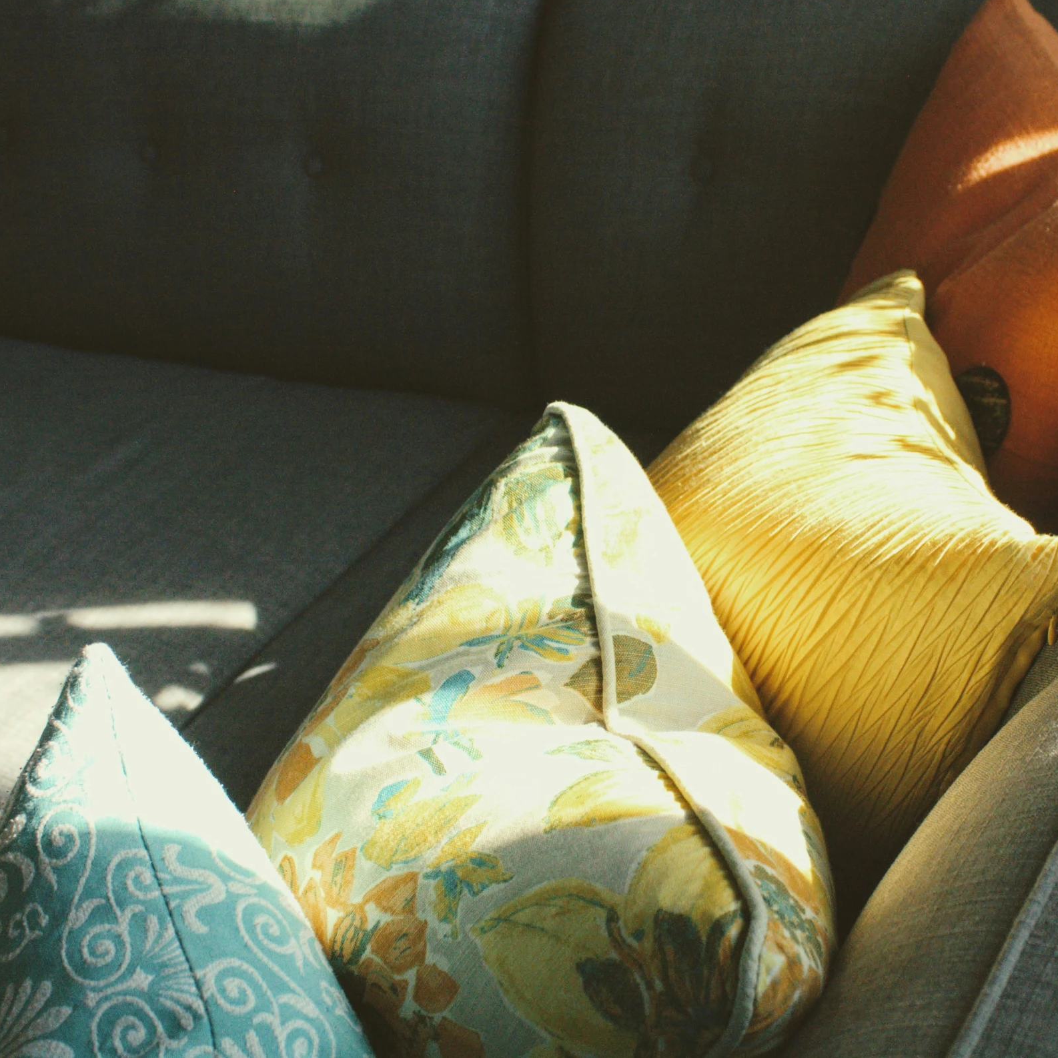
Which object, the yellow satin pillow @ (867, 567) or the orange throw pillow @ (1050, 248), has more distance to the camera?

the orange throw pillow

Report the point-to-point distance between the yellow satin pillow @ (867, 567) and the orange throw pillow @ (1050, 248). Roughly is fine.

about 37 cm

